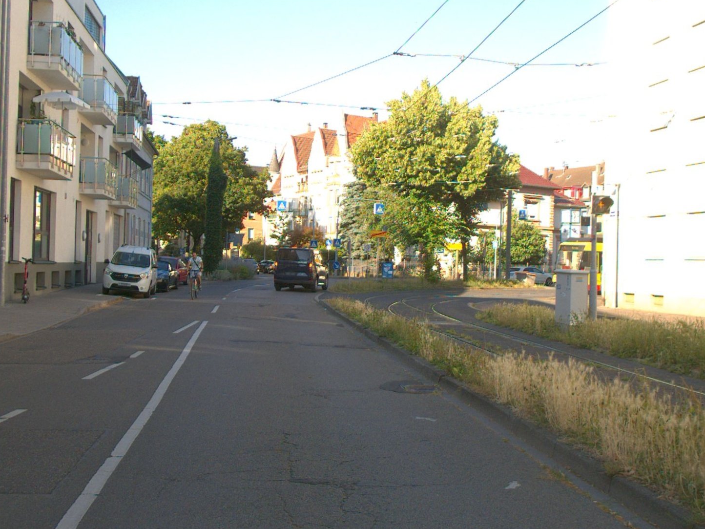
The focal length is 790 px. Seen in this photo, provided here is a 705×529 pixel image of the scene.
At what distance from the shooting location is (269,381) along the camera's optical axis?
1022cm

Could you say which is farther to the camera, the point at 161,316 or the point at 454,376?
the point at 161,316

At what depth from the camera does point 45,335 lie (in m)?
15.7

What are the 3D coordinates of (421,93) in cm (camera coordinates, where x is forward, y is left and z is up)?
(4783, -415, 985)

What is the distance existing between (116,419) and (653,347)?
9.54 m

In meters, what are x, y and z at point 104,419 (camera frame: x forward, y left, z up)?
(7.52, 2.39, -1.43)

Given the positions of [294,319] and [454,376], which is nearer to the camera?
[454,376]

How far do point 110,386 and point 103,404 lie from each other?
1.25m

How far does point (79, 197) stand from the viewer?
3136 centimetres

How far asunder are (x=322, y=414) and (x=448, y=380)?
102 inches

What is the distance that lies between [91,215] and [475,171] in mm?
22946

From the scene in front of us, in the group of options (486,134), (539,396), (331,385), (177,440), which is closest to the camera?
(177,440)

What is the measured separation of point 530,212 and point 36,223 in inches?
2247

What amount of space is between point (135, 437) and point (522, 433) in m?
3.48

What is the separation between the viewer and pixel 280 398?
9.00m

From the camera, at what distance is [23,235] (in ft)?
77.9

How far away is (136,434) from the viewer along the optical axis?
6.88 metres

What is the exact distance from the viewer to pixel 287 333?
16.8 m

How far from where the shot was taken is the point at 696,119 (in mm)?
26812

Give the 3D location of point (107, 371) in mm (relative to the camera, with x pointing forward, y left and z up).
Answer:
(10617, 3336, -1390)

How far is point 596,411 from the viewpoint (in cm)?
654

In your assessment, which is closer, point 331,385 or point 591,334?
point 331,385

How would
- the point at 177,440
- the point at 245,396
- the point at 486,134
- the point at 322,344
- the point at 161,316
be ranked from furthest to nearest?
the point at 486,134 → the point at 161,316 → the point at 322,344 → the point at 245,396 → the point at 177,440
